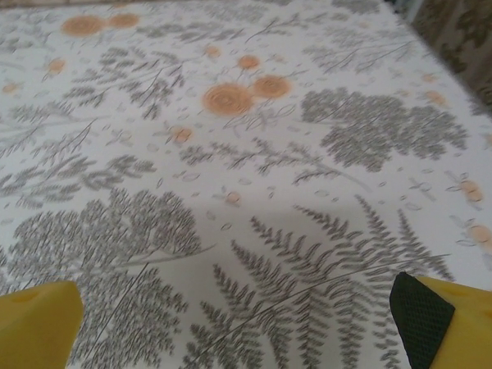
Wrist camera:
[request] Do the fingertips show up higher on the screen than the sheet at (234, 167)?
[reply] No
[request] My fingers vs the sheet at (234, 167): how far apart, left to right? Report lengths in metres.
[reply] 0.001 metres to the left
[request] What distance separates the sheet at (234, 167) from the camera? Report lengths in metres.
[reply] Approx. 0.223 metres
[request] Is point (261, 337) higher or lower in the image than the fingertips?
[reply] Lower
